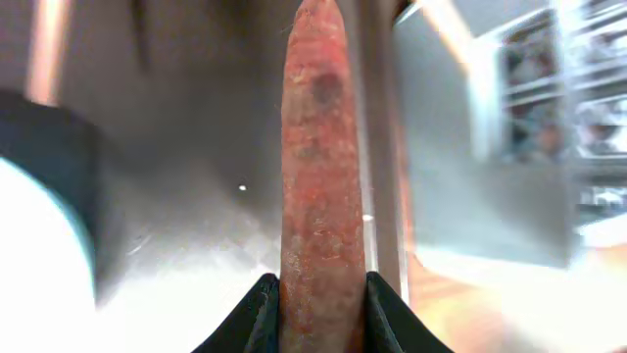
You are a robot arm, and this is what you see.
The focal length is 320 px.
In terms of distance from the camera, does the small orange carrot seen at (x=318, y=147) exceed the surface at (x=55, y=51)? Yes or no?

No.

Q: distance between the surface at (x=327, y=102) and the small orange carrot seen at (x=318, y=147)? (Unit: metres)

0.014 metres.

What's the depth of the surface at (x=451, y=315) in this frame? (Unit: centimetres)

22.6 centimetres.

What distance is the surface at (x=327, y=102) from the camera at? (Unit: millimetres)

90 millimetres.

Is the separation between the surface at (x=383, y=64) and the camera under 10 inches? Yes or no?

Yes.

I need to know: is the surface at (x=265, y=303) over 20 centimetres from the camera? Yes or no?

No.

